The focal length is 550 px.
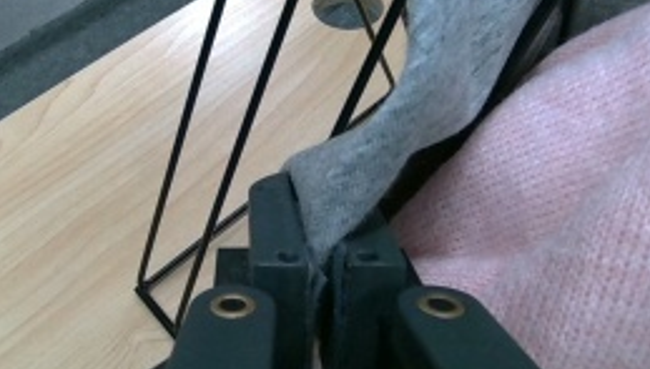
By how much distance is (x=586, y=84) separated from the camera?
10.7 centimetres

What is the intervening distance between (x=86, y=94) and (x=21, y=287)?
0.434 feet

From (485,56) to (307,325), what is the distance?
5.3 centimetres

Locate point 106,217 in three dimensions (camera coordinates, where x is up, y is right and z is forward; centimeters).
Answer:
(-1.8, -11.8, 28.0)

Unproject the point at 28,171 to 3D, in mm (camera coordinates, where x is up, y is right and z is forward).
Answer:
(7, -171, 293)

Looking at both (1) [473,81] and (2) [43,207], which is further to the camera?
(2) [43,207]

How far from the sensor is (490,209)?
0.357 feet

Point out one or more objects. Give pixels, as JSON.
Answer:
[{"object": "wire rack", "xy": [264, 74]}]

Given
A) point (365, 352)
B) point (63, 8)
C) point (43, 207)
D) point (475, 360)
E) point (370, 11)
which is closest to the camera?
point (475, 360)

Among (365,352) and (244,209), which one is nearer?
(365,352)

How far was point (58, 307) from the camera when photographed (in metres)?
0.250

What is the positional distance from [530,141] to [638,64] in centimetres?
2.1

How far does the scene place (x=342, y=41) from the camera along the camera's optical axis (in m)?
0.364

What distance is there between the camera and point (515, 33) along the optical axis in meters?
0.098

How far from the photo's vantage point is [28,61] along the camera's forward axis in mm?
1138

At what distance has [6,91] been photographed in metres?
1.087

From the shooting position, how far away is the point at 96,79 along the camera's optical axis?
33.6cm

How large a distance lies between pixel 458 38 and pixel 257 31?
0.991 ft
